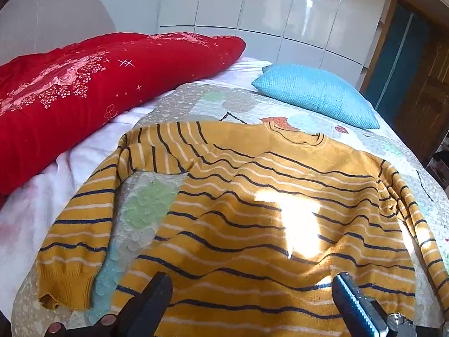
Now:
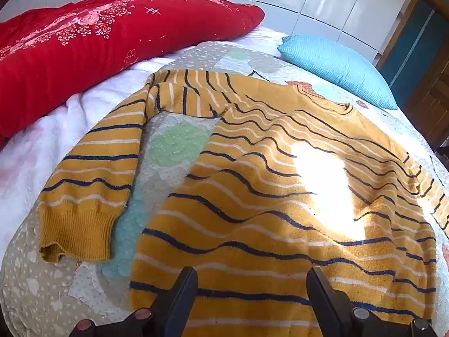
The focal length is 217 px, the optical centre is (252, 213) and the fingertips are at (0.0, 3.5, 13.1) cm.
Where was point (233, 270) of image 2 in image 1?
[186, 322]
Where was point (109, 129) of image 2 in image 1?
[88, 194]
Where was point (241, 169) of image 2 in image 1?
[199, 229]
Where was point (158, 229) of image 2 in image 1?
[127, 286]
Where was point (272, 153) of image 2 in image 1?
[232, 207]
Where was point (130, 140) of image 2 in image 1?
[105, 204]
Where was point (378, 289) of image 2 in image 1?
[329, 333]
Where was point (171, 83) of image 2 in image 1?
[141, 143]
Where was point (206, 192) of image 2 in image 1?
[166, 254]
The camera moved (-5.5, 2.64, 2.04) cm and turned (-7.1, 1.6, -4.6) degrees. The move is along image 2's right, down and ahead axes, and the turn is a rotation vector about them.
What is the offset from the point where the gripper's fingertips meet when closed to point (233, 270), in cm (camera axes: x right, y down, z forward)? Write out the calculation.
Same point in image 1: (186, 322)
Lens distortion: too large to triangulate
Estimated depth ~ 15.2 cm
Right of the camera = (x - centre x) * depth / focal length = (233 - 252) * 15.2 / 217 = -1.3 cm
Down from the camera = (y - centre y) * depth / focal length = (270 - 213) * 15.2 / 217 = 4.0 cm
From the fingertips = (right, down, depth) - fingertips = (-1.3, 4.0, 15.2) - (0.0, 3.5, 13.1) = (-1.3, 0.5, 2.1) cm
Between the fingers? no
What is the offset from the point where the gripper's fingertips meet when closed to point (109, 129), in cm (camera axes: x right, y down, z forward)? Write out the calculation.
Same point in image 1: (88, 194)
Lens distortion: too large to triangulate
Estimated depth ~ 19.1 cm
Right of the camera ~ -16.1 cm
Down from the camera ~ -9.5 cm
From the fingertips = (right, down, depth) - fingertips = (-16.1, -9.5, 19.1) - (0.0, 3.5, 13.1) = (-16.1, -13.0, 6.0) cm
Between the fingers? no
